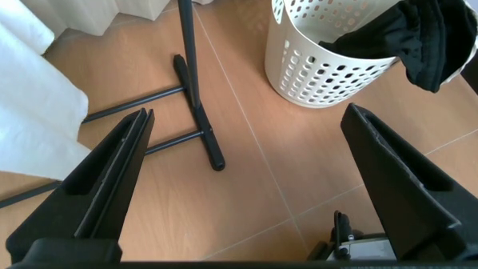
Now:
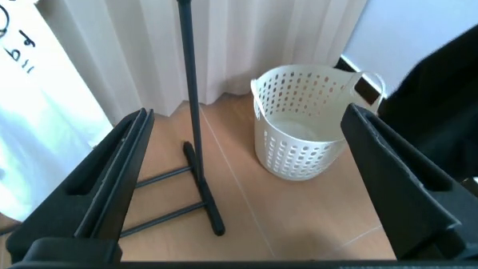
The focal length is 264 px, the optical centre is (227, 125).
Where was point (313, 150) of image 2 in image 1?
[350, 71]
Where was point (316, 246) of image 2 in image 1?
[332, 185]
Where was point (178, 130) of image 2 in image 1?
[166, 40]
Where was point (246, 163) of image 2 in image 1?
[253, 84]
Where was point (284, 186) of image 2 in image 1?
[298, 114]
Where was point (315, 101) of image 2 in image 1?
[350, 2]
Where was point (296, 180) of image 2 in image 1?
[313, 107]
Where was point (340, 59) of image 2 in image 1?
out of view
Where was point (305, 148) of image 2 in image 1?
[341, 67]
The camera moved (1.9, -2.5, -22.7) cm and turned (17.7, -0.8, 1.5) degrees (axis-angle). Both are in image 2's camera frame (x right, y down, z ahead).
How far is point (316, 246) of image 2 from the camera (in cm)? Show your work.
Same point in image 1: (332, 185)
Lens distortion: small
Without the rotation = (332, 185) rotated by (-17.7, 0.8, -1.5) degrees = (353, 278)
Disparity in x = 353 - 316 = 37 px
Pixels from centre = 353 - 227 = 126 px
Depth = (focal length * move right - pixels from centre * move ahead) / disparity = (264 * 1.9 - 126 * (-22.7)) / 37 = (501.6 - (-2860.2)) / 37 = 3361.8 / 37 = 90.9 cm
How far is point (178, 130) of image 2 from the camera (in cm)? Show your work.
Same point in image 1: (166, 40)
Lens distortion: small
Without the rotation = (166, 40) rotated by (-17.7, 0.8, -1.5) degrees = (172, 126)
Disparity in x = 172 - 178 = -6 px, too small to triangulate
Depth by eye: about 121.4 cm
